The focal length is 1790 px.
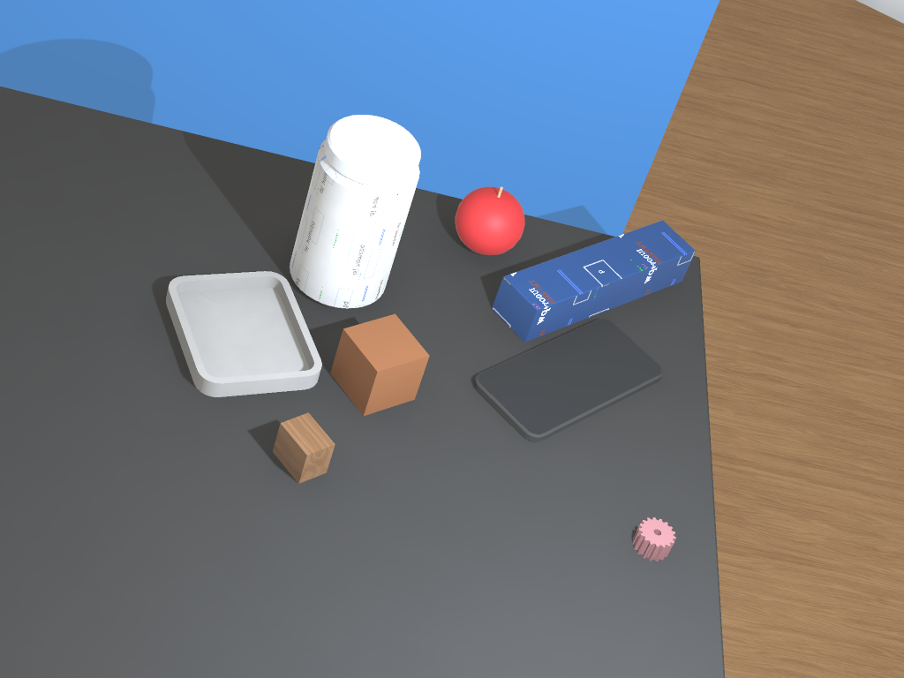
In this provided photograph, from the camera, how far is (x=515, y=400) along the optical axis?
1415 millimetres

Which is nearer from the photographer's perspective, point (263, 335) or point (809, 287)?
point (263, 335)

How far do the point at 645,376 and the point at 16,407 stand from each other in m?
0.509

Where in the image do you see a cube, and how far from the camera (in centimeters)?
(379,364), 134.6 centimeters

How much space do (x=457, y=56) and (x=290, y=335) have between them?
586 mm

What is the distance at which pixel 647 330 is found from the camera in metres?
1.531

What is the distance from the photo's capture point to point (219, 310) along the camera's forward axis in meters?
1.411

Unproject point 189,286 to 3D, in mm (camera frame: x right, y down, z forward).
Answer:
(-208, -42, 1414)

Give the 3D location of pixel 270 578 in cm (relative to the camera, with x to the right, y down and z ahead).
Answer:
(-12.5, 16.6, 123.6)

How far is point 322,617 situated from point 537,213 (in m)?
0.895

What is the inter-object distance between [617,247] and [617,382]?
0.140 metres

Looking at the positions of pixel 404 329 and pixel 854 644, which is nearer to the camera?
pixel 404 329

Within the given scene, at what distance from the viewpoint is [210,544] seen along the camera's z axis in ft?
4.082

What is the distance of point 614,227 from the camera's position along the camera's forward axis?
2039mm

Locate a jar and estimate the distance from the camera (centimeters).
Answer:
[355,211], 137.7 centimeters

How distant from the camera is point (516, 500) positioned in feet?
4.421

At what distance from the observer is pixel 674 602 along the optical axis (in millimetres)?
1314

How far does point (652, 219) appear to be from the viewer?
3.213 metres

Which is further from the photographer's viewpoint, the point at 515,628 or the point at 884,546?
the point at 884,546
